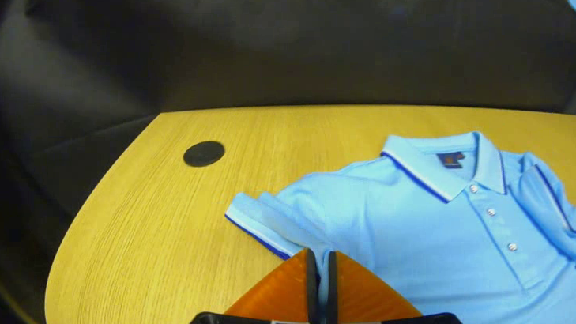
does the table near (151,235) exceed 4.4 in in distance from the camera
yes
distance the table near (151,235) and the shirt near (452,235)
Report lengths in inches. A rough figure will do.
10 in
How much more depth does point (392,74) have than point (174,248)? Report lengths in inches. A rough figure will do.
6 in
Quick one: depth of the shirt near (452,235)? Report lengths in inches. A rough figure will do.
7 in
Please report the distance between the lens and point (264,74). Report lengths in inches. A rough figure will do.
14 in
